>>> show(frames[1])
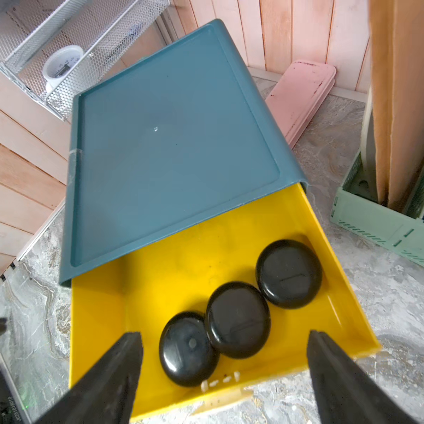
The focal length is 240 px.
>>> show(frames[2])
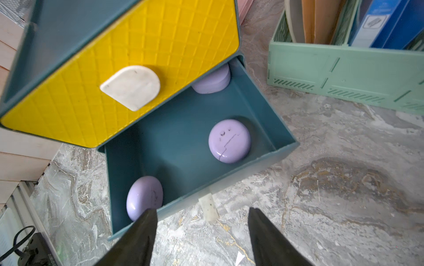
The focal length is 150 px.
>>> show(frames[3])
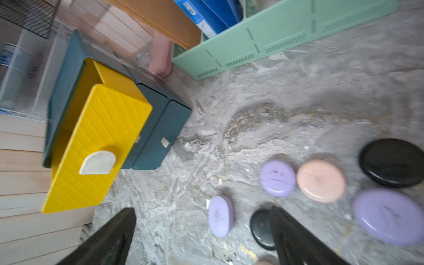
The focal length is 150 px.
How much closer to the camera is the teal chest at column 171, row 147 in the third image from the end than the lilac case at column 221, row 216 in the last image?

5.2 cm

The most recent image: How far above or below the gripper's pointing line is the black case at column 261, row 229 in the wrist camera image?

Down 12.5 cm

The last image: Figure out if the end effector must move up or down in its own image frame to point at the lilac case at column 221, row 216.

Down

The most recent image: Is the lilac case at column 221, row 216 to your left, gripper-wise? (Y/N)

N

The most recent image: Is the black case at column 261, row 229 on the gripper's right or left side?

Right

